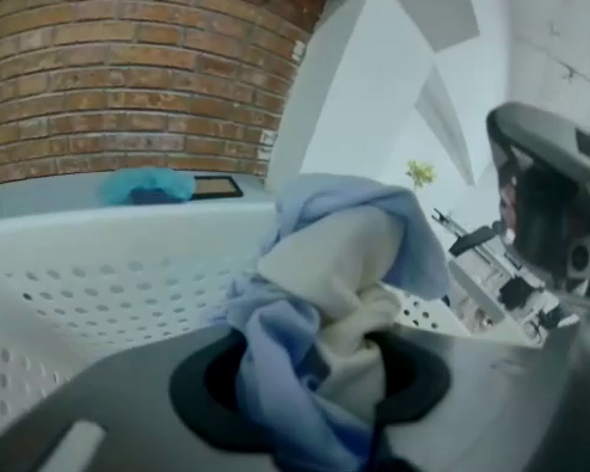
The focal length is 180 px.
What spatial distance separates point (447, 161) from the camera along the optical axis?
59.63 inches

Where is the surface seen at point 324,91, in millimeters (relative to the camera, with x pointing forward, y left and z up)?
(398, -75, 388)

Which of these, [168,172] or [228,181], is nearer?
[168,172]

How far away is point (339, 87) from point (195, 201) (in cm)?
48.0

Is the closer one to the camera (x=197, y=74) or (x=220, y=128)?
(x=197, y=74)

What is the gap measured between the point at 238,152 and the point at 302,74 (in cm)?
33.7

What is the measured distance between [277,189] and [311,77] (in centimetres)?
38.4

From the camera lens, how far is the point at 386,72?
0.394 meters

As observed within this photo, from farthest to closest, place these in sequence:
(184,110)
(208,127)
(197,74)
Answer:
1. (208,127)
2. (184,110)
3. (197,74)

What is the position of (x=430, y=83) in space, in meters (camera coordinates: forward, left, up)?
(0.621, -0.708, 0.809)

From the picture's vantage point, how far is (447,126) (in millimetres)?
1060

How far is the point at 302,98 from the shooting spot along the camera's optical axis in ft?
1.546

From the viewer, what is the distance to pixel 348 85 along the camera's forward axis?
15.36 inches

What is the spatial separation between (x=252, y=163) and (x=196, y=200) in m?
0.293

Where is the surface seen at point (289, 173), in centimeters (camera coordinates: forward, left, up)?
(56.4, 1.8, 20.2)

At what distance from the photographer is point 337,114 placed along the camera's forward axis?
44.2cm

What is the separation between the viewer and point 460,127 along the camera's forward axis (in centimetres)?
94.5

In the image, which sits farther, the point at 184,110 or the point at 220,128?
the point at 220,128

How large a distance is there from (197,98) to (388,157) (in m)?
0.732

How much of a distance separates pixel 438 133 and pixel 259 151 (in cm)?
149.7

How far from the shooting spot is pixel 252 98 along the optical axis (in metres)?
0.475

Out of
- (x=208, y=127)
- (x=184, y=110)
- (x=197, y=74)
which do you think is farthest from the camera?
(x=208, y=127)

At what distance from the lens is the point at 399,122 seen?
56.4cm
